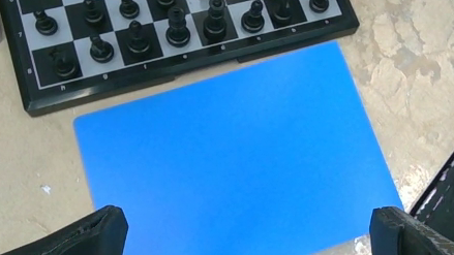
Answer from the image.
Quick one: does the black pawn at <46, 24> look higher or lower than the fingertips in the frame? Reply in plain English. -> The black pawn at <46, 24> is higher in the frame.
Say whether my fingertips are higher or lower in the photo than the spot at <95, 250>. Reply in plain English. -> The fingertips are higher in the photo.
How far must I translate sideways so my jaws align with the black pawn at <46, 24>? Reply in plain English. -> To line the gripper up with the black pawn at <46, 24>, it needs to move 16.9cm left.
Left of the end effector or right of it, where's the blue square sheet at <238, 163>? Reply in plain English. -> Measured against the claw, the blue square sheet lies left.
